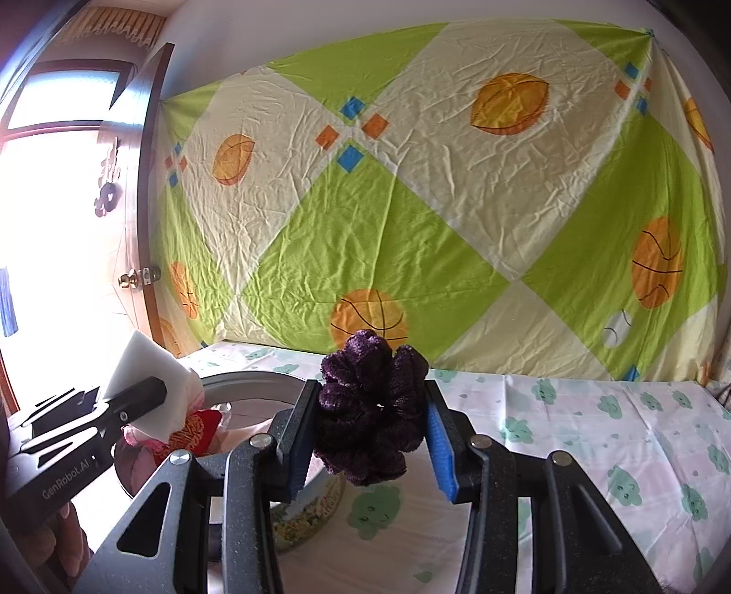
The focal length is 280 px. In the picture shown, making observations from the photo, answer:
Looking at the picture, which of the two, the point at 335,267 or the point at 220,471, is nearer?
the point at 220,471

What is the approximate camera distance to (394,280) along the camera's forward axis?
1.496 ft

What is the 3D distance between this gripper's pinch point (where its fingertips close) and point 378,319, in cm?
36.3

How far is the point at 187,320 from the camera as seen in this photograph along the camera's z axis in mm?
766

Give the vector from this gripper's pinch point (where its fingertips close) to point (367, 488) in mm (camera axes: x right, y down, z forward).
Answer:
(-3, 140, 116)

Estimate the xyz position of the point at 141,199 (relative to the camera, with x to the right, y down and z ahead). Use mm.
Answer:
(-726, -367, 620)

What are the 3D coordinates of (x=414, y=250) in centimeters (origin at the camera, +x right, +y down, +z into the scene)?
(7.1, -10.0, 42.9)

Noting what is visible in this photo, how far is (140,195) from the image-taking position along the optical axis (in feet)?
2.008

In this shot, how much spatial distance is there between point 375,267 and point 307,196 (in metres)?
0.182

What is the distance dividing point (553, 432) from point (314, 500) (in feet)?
0.976

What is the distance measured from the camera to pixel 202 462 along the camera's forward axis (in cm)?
6.8

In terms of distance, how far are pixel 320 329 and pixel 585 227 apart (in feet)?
1.676

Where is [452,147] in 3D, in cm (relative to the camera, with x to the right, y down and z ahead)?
(12.7, -25.5, 36.1)

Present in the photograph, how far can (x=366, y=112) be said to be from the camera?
15.25 inches

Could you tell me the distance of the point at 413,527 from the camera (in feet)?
0.632

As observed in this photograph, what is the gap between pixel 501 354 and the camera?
451 mm

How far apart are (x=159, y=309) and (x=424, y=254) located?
0.880 m

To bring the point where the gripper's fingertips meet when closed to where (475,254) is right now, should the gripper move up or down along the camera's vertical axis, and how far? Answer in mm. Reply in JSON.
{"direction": "up", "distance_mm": 128}

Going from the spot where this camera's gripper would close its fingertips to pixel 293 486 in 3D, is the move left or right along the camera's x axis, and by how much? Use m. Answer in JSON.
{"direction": "left", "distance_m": 0.023}

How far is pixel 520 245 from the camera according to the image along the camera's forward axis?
0.370m

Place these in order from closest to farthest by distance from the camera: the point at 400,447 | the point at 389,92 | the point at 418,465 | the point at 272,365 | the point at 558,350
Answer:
1. the point at 400,447
2. the point at 418,465
3. the point at 389,92
4. the point at 558,350
5. the point at 272,365

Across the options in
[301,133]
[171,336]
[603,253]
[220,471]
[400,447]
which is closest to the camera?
[220,471]

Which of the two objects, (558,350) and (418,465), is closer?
(418,465)

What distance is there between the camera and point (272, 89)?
429 mm

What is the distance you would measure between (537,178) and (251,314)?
2.043 ft

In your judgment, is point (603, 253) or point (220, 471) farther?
point (603, 253)

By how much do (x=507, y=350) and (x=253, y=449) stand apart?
1.523 ft
